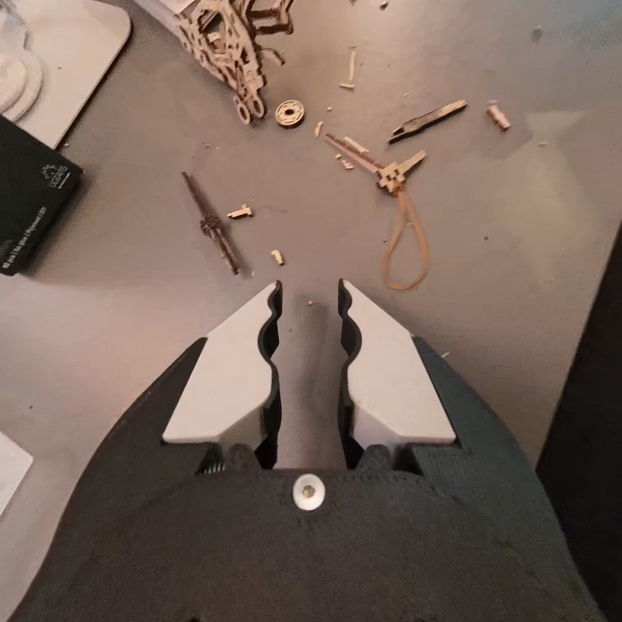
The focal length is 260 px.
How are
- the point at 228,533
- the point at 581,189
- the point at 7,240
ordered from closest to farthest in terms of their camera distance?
the point at 228,533
the point at 581,189
the point at 7,240

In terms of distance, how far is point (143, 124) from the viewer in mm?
208

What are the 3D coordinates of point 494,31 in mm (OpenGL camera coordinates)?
(128, 196, -183)

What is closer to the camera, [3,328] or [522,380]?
[522,380]

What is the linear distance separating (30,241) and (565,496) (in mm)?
362

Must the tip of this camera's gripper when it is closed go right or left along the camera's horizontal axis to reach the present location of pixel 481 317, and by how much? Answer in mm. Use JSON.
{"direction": "right", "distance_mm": 98}

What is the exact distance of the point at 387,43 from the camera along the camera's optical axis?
0.193m

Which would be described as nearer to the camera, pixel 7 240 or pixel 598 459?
pixel 598 459

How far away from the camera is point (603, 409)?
5.31 inches

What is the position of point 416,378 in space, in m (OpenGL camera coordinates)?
(0.031, -0.020, -0.077)

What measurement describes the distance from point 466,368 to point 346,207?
12.3 centimetres

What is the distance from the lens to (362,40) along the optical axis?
19.6 centimetres

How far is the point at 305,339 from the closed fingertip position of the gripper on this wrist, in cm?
3.5

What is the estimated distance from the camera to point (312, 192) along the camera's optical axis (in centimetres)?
17.9

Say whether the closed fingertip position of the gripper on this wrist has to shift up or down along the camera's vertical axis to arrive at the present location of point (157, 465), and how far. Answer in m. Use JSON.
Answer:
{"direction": "down", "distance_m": 0.049}

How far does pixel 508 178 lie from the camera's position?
163mm

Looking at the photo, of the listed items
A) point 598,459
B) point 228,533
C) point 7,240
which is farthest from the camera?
point 7,240

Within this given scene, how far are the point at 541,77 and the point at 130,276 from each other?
30.9cm

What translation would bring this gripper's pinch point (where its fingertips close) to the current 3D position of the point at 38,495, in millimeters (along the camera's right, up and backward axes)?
(-172, -132, -13)

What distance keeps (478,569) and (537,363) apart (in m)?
0.142

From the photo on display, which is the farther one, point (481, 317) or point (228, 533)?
point (481, 317)

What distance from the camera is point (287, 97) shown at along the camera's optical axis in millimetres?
196

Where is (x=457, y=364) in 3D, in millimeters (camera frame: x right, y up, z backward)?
(83, -30, -148)

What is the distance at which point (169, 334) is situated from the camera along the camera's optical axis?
0.174 metres

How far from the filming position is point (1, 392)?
18.1cm

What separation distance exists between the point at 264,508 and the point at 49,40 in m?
0.404

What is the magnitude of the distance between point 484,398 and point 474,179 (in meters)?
0.134
